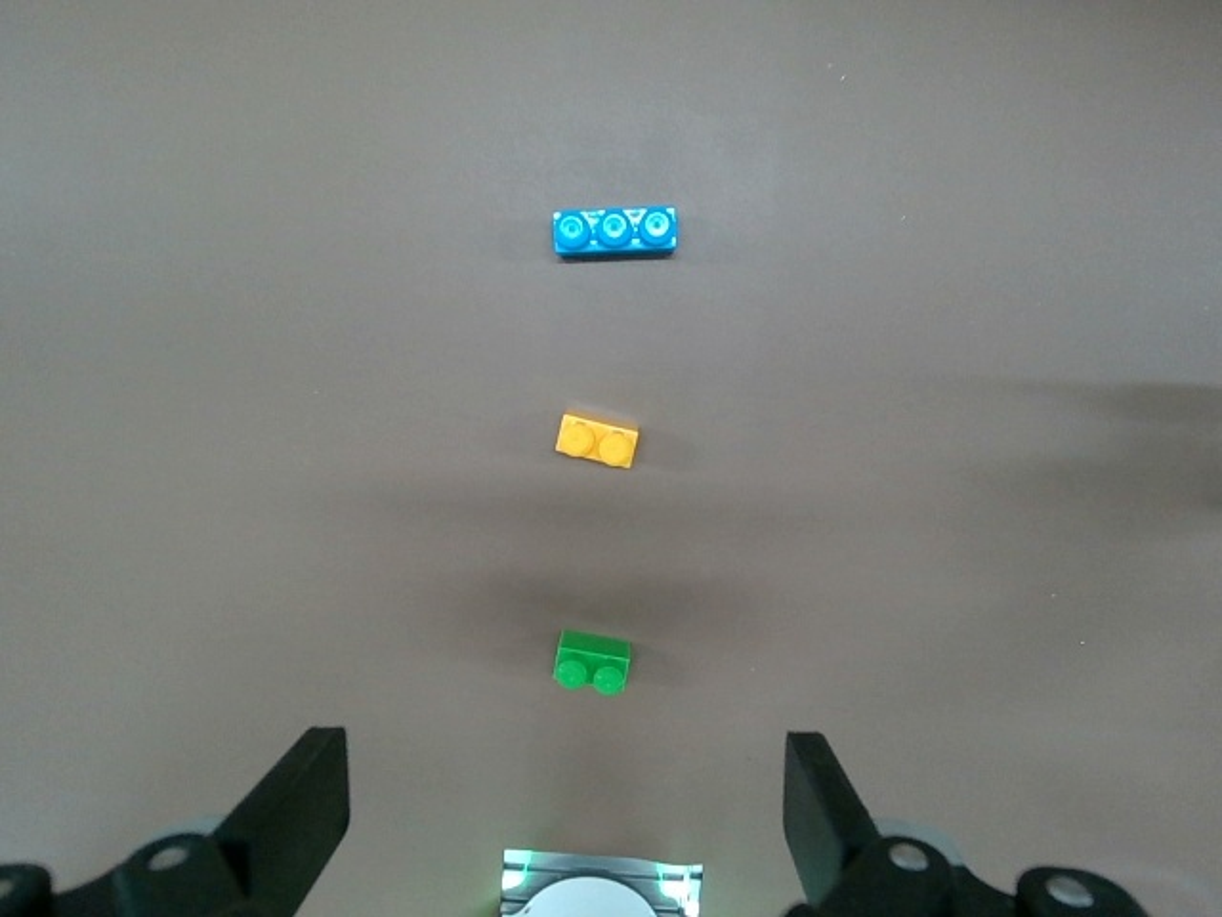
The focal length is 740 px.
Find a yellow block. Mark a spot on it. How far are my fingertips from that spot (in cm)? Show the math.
Where the fingertips would meet: pixel (570, 746), depth: about 16.4 cm
Yellow block: pixel (596, 440), depth: about 59.9 cm
Forward = object depth - fingertip depth = 59.9 - 16.4 = 43.5 cm
Right of the fingertips: about -0.6 cm
Down from the fingertips: about -8.4 cm
Straight-line distance = sqrt(forward^2 + right^2 + down^2) = sqrt(43.5^2 + (-0.6)^2 + (-8.4)^2) = 44.3 cm
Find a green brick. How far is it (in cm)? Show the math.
Position in the image: (596, 660)
Opposite edges: (556, 657), (627, 669)
Span in pixels = sqrt((627 - 556)^2 + (669 - 657)^2) = 72 px
Actual span: about 6.2 cm
Depth = focal length * actual span / span in pixels = 740 * 6.2 / 72 = 63.7 cm
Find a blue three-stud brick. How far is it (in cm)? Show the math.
Position in the image: (617, 230)
Opposite edges: (554, 232), (678, 232)
Span in pixels = 678 - 554 = 124 px
Actual span: about 9.4 cm
Depth = focal length * actual span / span in pixels = 740 * 9.4 / 124 = 56.1 cm
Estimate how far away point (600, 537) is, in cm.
65.3
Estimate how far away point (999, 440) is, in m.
0.632
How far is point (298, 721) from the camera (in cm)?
69.6
